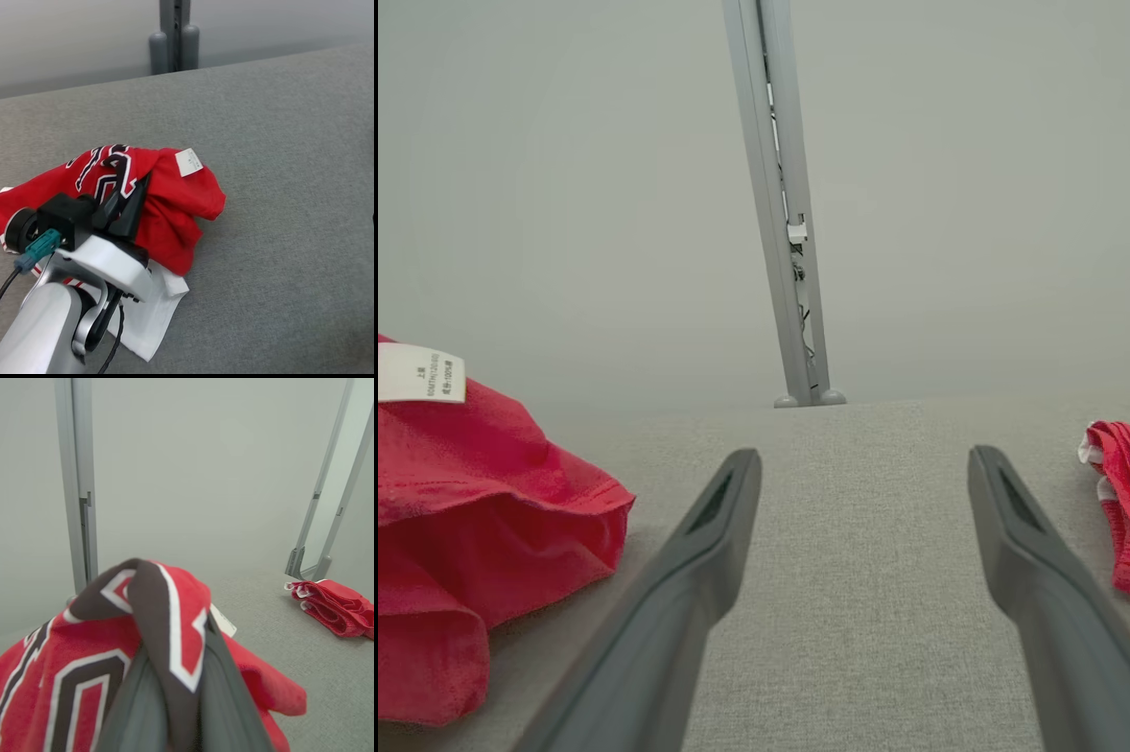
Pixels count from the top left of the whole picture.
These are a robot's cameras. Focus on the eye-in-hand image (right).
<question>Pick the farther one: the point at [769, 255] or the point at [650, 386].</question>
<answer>point at [650, 386]</answer>
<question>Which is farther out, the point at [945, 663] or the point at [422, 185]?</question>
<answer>point at [422, 185]</answer>
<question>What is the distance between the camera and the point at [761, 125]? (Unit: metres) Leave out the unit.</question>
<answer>0.668</answer>
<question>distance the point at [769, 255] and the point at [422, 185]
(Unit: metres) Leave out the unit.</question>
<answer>0.458</answer>
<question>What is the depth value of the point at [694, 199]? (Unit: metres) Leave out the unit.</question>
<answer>0.717</answer>
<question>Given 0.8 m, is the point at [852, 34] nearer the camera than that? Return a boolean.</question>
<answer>true</answer>
